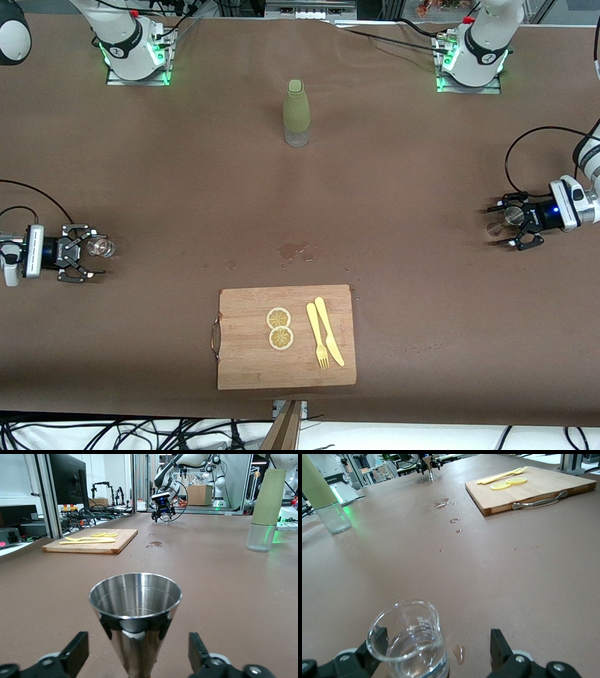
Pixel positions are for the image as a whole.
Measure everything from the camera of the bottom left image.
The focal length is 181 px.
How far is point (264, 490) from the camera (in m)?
0.51
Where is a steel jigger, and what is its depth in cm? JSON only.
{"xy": [135, 608], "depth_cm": 11.4}
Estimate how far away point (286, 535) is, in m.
0.81
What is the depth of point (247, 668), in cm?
9.9
